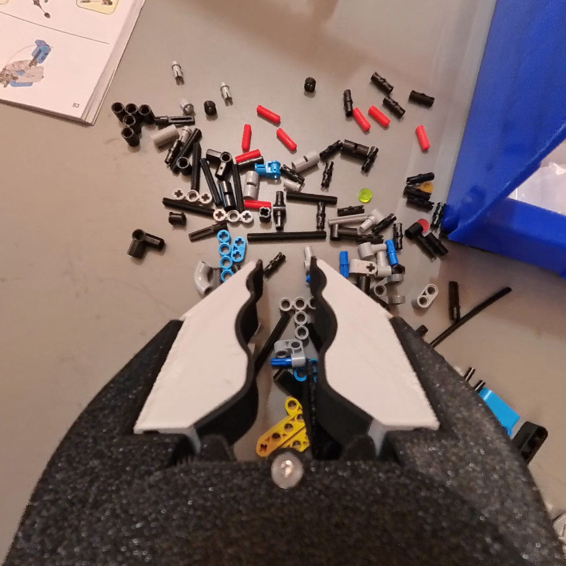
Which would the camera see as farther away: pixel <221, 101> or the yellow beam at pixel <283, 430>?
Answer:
Pixel <221, 101>.
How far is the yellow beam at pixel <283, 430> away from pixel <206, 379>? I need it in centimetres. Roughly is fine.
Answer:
9 cm.
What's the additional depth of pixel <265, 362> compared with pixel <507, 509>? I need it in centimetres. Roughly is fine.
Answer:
11 cm.
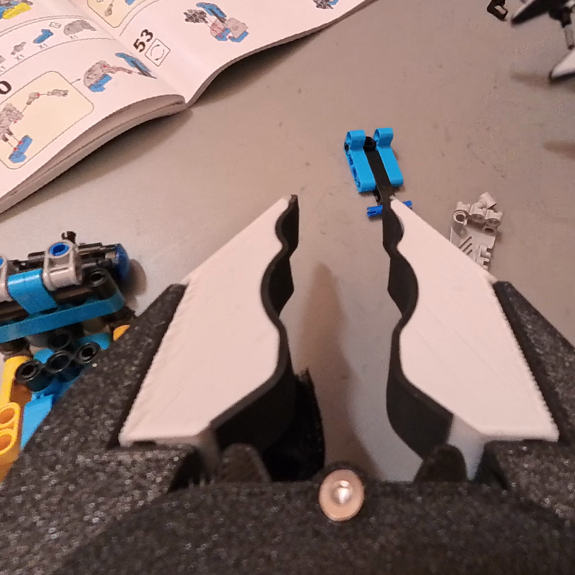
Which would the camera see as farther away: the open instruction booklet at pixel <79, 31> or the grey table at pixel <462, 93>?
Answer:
The grey table.
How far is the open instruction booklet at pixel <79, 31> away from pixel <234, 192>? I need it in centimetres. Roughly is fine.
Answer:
11 cm.
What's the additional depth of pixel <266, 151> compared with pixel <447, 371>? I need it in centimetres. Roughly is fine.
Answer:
13 cm.
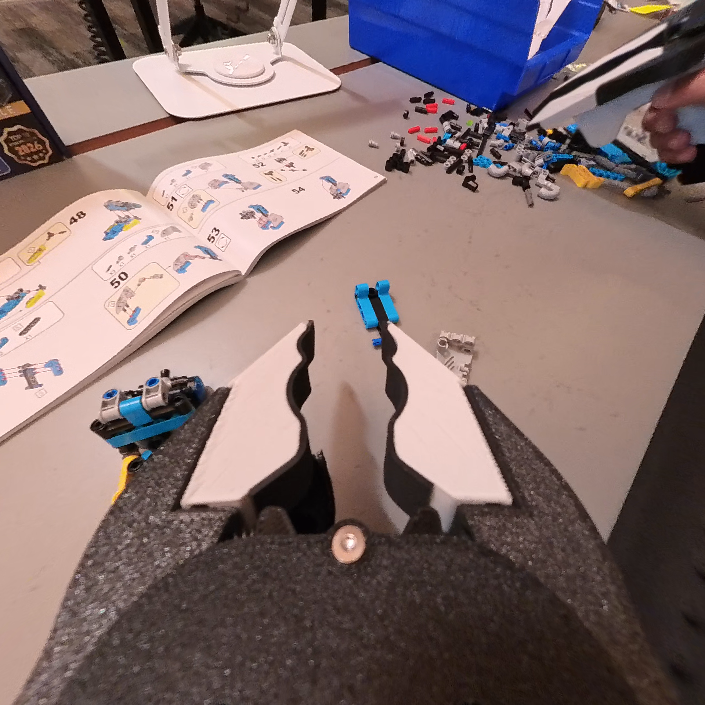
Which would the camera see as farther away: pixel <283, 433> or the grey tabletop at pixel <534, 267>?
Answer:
The grey tabletop at pixel <534, 267>.
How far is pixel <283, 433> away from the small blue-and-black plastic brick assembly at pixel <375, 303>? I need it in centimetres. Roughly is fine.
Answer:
15 cm.
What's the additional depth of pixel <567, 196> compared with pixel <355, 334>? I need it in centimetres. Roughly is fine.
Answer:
10 cm.
